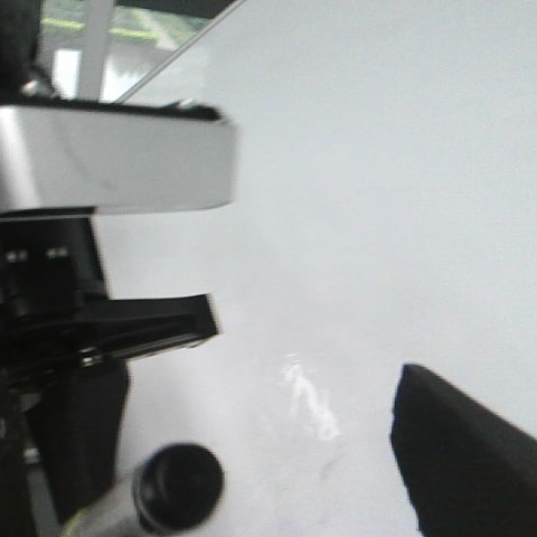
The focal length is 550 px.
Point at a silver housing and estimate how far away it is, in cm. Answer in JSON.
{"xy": [96, 157], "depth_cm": 12.5}
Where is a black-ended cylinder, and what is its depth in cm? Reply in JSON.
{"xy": [176, 487], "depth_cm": 11.2}
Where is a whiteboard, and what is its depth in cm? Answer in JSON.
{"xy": [386, 168], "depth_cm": 43.7}
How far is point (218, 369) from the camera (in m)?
0.428
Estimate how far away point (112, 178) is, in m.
0.127
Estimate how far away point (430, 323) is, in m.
0.349
